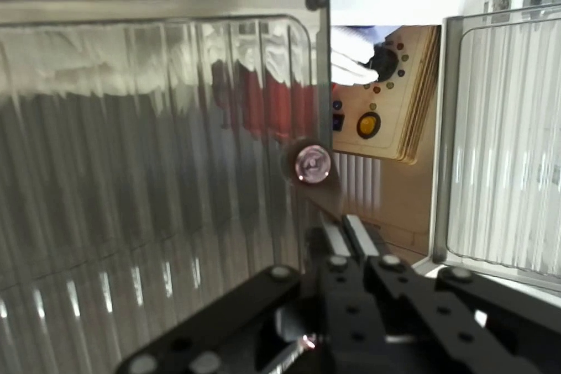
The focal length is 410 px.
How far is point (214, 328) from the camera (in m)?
0.098
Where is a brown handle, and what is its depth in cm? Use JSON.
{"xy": [325, 190], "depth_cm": 16.8}
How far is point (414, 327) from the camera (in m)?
0.096
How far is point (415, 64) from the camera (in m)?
0.315
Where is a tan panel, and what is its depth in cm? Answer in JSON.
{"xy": [395, 111], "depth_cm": 32.5}
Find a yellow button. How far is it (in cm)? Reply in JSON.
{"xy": [367, 126], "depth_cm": 34.2}
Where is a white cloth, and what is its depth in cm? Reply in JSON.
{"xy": [349, 57], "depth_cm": 28.9}
